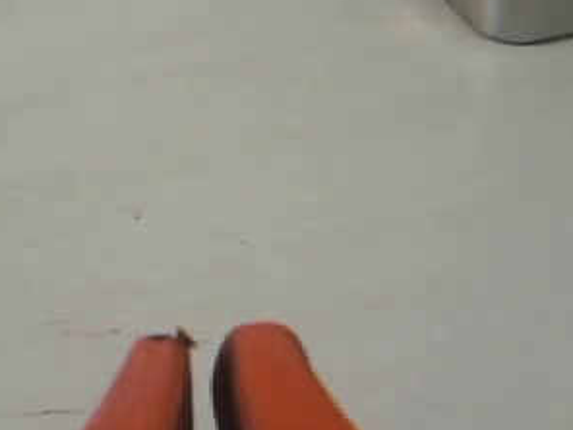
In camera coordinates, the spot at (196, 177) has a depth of 42.5 cm.
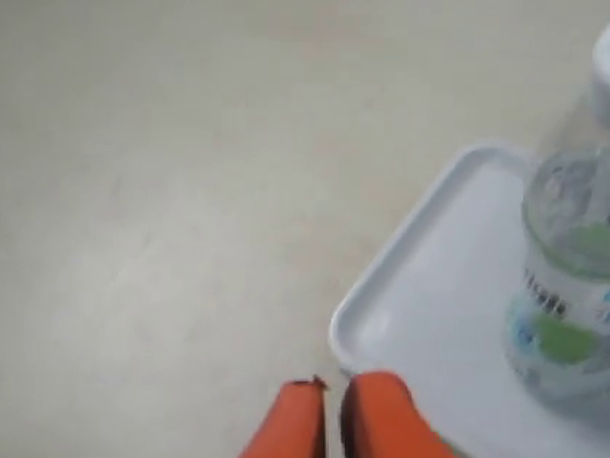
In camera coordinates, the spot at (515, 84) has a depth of 55.1 cm.
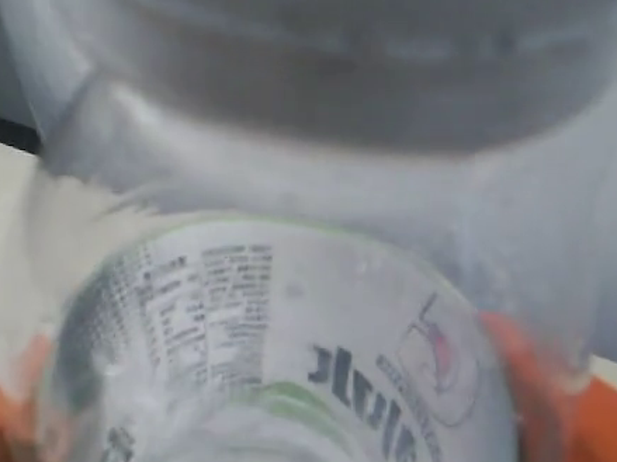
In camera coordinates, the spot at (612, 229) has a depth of 49.5 cm.
